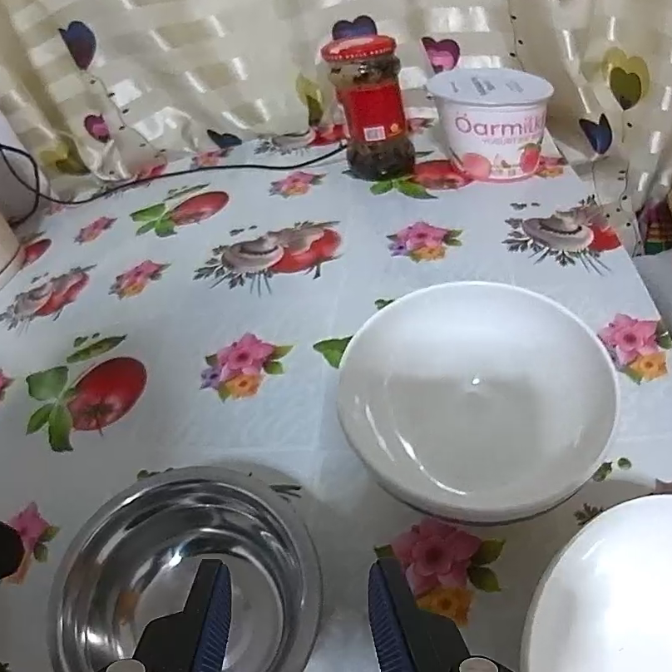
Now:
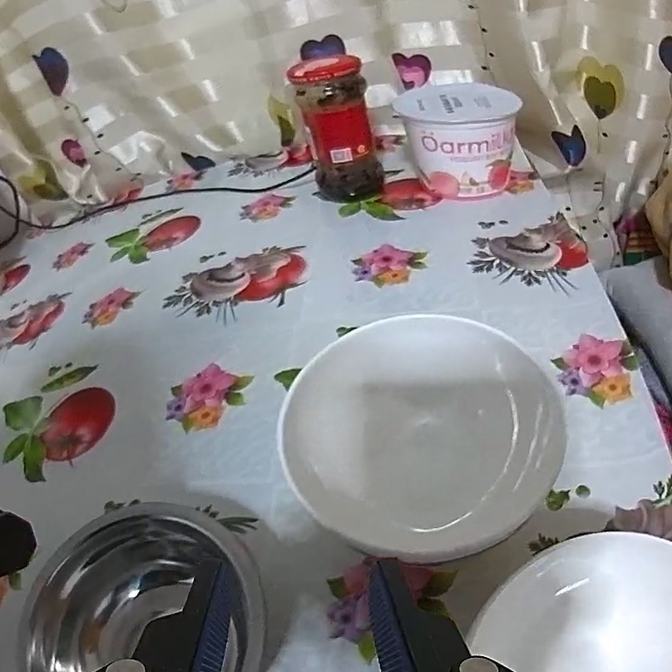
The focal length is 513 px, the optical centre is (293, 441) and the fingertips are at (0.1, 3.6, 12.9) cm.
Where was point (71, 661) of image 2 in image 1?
[106, 631]
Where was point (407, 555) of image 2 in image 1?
[464, 514]
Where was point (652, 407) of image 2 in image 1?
out of view
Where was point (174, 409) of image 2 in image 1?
[209, 378]
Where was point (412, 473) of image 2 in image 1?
[463, 438]
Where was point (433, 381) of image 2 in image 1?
[484, 347]
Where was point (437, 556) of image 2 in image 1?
[494, 516]
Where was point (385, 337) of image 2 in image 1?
[438, 302]
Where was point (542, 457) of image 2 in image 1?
[592, 424]
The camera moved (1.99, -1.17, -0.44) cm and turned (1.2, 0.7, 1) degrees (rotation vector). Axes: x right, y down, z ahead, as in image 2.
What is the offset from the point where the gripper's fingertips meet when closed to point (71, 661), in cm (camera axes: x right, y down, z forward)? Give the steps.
In image 1: (106, 631)
Lens distortion: too large to triangulate
Depth ≈ 22.3 cm
Right of the camera ≈ -11.1 cm
Down from the camera ≈ 11.0 cm
Offset = (right, down, depth) - fingertips = (-11.1, 11.0, 22.3) - (0.1, 3.6, 12.9) = (-11.2, 7.4, 9.4) cm
Between the fingers? no
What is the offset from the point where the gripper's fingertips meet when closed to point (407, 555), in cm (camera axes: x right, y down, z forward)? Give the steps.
In image 1: (464, 514)
Lens distortion: too large to triangulate
Depth ≈ 16.1 cm
Right of the camera ≈ 3.7 cm
Down from the camera ≈ 3.7 cm
Offset = (right, down, depth) - fingertips = (3.7, 3.7, 16.1) - (0.1, 3.6, 12.9) = (3.6, 0.1, 3.2) cm
Between the fingers? no
